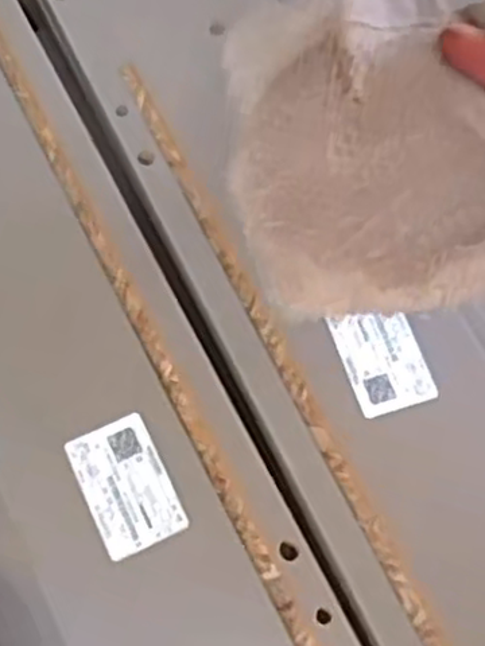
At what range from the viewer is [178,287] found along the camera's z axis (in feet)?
1.54

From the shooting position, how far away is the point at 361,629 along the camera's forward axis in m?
0.43

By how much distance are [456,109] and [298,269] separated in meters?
0.10

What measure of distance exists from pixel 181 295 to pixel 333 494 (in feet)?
0.41

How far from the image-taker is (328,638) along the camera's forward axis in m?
0.43

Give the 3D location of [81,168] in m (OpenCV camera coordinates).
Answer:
(-0.088, -0.085, 0.482)

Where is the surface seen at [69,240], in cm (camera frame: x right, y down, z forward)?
(-9.2, -4.4, 46.9)

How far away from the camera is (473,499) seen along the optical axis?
0.46 meters

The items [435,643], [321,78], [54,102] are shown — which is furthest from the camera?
[54,102]

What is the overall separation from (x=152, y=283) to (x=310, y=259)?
0.325 feet

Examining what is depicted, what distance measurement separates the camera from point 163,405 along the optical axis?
1.478ft

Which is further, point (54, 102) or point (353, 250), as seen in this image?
point (54, 102)

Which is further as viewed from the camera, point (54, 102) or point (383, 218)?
point (54, 102)

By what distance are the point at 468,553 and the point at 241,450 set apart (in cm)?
11.7

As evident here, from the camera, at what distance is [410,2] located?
40.7 cm

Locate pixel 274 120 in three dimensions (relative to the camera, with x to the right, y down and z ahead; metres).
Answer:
(0.014, -0.091, 0.401)

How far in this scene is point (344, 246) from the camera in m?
0.40

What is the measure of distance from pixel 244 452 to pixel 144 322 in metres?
0.08

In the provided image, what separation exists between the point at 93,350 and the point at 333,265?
13.2 centimetres

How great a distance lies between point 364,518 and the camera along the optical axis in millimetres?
449

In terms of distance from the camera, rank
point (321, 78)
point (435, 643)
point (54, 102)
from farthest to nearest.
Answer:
point (54, 102)
point (435, 643)
point (321, 78)

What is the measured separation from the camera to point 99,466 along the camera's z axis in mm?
435
